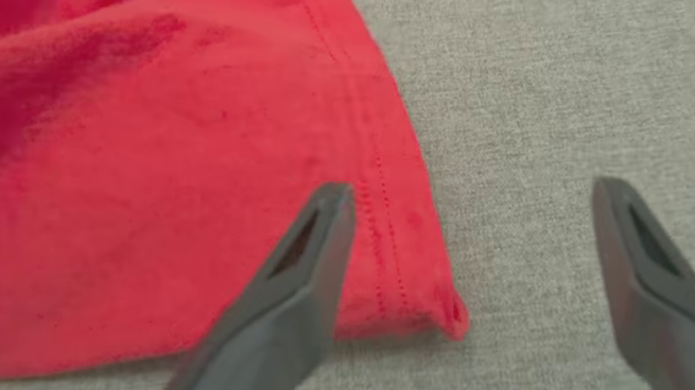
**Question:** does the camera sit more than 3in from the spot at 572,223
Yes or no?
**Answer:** Yes

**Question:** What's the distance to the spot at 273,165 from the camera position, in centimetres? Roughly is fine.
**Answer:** About 16cm

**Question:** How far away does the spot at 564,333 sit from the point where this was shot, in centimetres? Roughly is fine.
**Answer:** About 15cm

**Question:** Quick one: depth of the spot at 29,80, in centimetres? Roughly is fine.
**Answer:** About 18cm

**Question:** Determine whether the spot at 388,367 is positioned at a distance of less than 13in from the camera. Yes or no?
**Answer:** Yes

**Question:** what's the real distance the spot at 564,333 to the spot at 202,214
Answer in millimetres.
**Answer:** About 97mm

